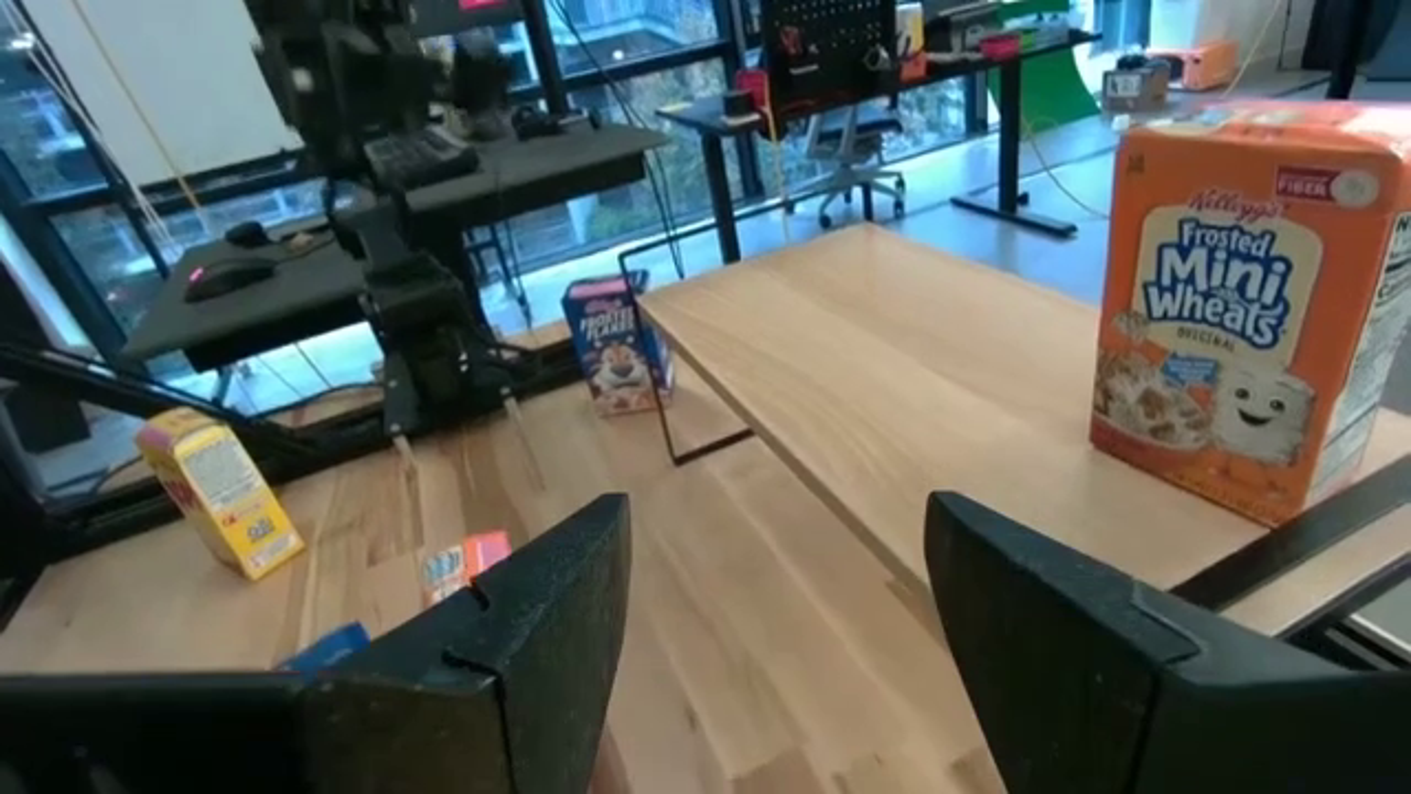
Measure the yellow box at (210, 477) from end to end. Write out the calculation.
Real span ~ 13.7 cm
Edge pixels: (166, 414), (273, 568)
Span in the image = sqrt((273 - 166)**2 + (568 - 414)**2) = 188 px
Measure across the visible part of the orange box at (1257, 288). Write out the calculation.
Real span ~ 12.6 cm
Edge pixels: (1238, 510), (1274, 101)
Span in the image = sqrt((1274 - 1238)**2 + (510 - 101)**2) = 411 px
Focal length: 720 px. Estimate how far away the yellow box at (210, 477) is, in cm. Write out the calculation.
Distance from the camera = focal length * real span / span in the image = 720 * 13.7 / 188 = 52.5 cm
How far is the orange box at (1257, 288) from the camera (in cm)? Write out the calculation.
Distance from the camera = focal length * real span / span in the image = 720 * 12.6 / 411 = 22.1 cm
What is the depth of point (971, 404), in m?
0.324
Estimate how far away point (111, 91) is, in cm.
254.9
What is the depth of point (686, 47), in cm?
350.5
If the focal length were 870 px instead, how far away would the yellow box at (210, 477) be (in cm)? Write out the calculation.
Distance from the camera = focal length * real span / span in the image = 870 * 13.7 / 188 = 63.4 cm
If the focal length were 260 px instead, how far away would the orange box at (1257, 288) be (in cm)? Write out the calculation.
Distance from the camera = focal length * real span / span in the image = 260 * 12.6 / 411 = 8.0 cm
